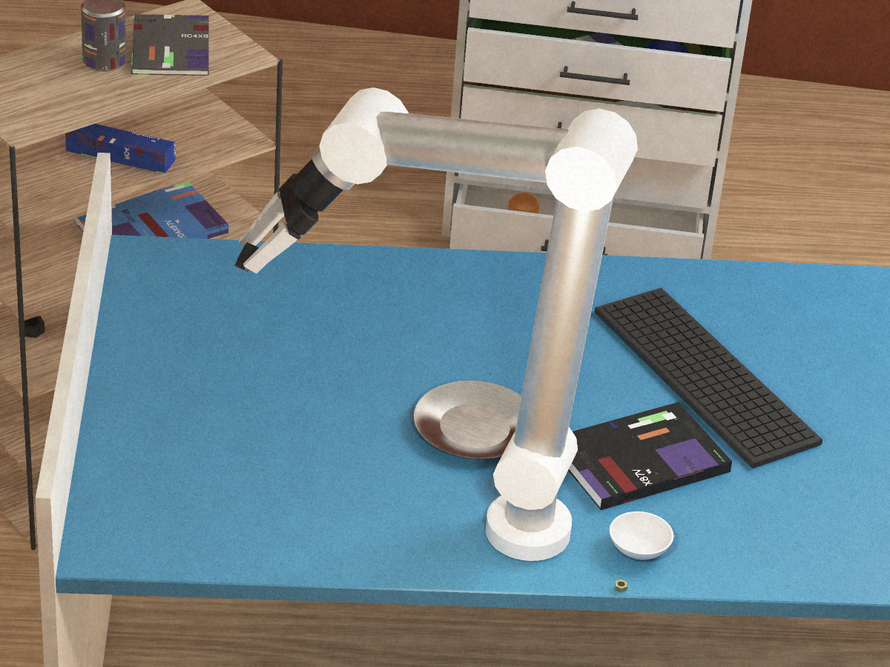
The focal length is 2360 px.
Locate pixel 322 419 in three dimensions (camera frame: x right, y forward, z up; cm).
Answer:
(-18.5, 355.1, -12.9)

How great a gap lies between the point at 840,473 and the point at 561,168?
84.2cm

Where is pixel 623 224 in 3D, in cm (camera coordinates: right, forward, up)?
(37.9, 501.7, 23.2)

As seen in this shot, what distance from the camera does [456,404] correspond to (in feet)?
11.786

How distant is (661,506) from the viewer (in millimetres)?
3440

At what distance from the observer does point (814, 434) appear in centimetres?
357.5

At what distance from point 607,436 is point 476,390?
223mm

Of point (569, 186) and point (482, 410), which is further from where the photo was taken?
point (482, 410)

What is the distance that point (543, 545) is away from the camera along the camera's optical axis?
330.8 centimetres

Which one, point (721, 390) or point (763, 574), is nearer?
point (763, 574)

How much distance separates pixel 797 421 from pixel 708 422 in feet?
0.444

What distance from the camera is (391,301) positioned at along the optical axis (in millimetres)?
3804

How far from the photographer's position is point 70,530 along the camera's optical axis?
331.6 cm

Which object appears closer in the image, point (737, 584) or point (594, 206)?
point (594, 206)

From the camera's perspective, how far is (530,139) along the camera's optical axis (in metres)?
2.994

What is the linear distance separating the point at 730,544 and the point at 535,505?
0.312 meters

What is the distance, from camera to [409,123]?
3.095 metres
